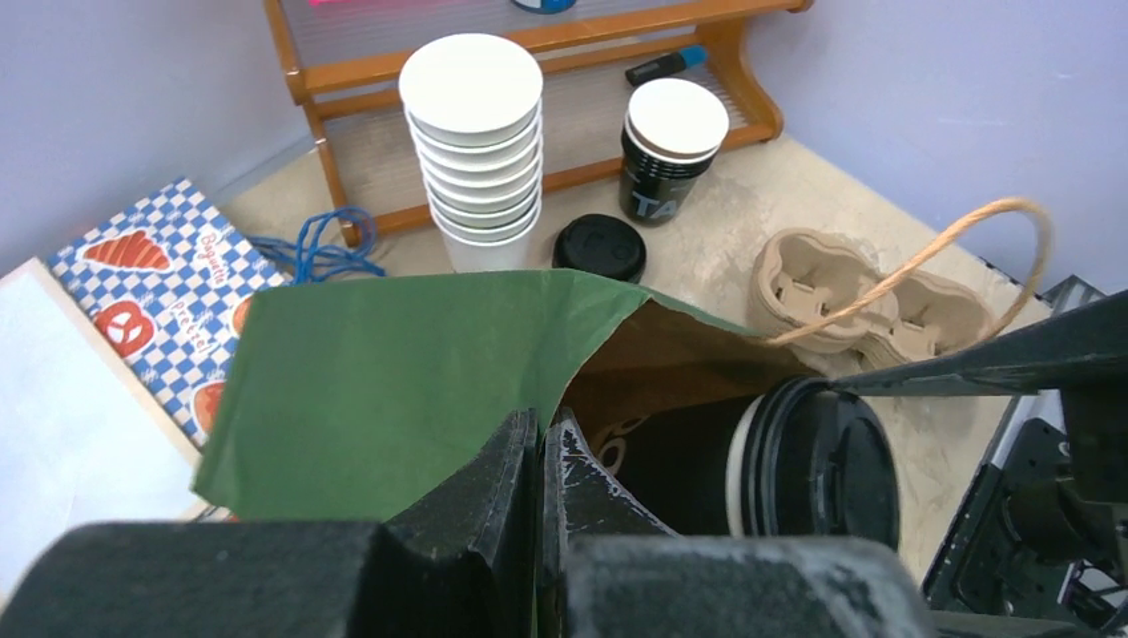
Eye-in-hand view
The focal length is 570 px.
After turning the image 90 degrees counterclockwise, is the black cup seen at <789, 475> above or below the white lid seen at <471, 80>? above
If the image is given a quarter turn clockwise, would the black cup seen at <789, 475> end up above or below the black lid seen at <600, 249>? below
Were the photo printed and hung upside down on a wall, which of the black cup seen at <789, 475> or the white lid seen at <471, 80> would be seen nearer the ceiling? the black cup
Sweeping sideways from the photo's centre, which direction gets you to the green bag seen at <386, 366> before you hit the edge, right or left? left
